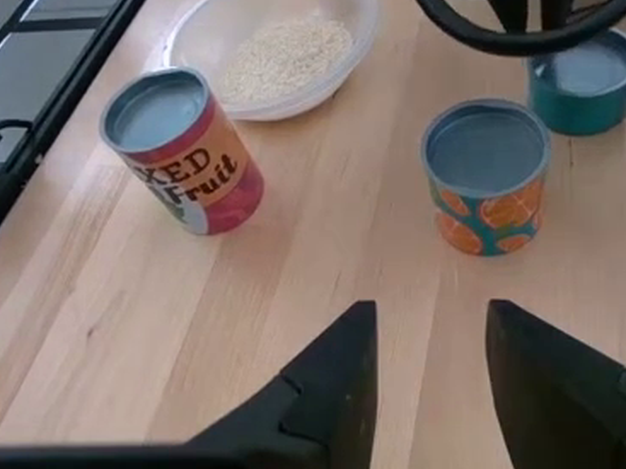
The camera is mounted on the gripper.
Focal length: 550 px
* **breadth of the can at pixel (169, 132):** 2.3 inches
